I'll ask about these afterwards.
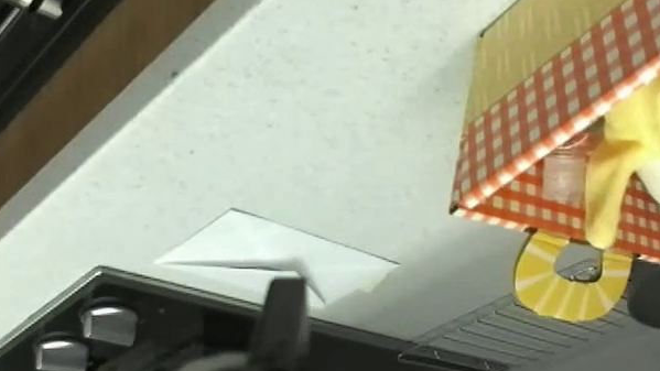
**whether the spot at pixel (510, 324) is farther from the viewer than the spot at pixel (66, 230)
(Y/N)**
Y

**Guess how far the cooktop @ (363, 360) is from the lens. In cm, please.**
approximately 78.9 cm

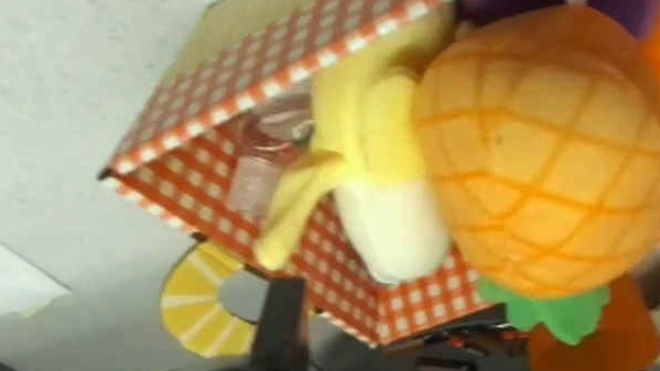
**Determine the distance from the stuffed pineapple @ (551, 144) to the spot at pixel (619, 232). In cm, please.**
approximately 3.8 cm

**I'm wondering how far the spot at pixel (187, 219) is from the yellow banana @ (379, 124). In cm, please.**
approximately 9.0 cm

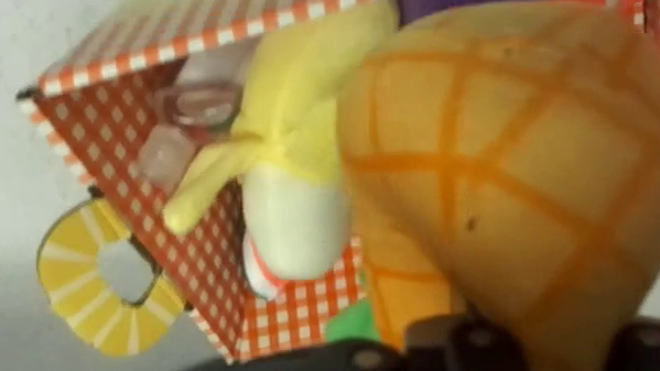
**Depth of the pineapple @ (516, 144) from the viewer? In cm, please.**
approximately 13.2 cm

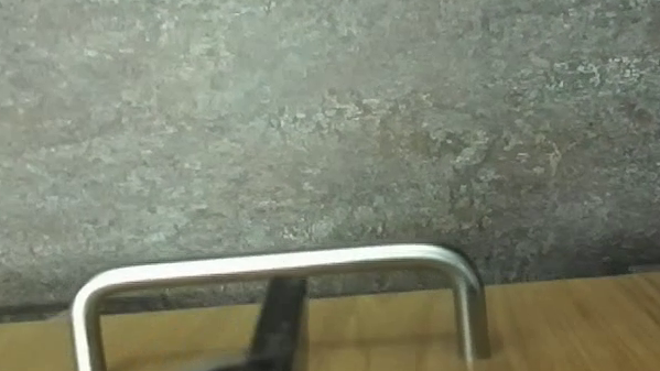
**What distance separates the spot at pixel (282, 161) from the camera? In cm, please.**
approximately 96.0 cm

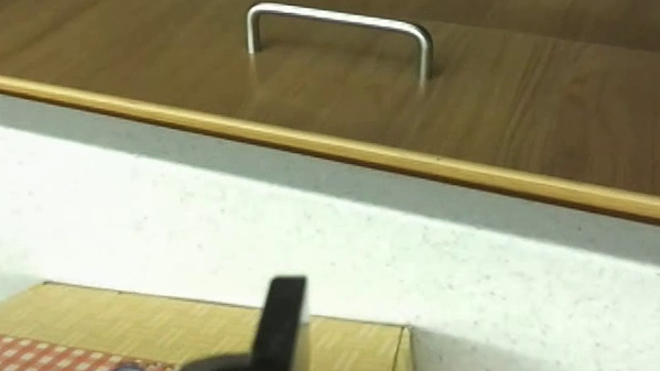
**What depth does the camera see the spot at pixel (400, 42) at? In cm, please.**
approximately 47.5 cm

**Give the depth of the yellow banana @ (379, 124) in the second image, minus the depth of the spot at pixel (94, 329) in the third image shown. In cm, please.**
-6.7 cm

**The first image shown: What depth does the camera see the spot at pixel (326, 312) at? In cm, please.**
approximately 69.3 cm

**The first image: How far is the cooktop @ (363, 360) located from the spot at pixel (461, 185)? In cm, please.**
approximately 46.3 cm

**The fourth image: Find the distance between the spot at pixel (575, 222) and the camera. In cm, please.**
approximately 93.1 cm

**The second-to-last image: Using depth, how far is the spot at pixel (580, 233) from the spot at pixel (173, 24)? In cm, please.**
approximately 53.3 cm

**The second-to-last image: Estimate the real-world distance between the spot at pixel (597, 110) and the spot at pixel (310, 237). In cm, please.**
approximately 36.5 cm

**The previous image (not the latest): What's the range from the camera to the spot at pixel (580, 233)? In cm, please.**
approximately 93.1 cm

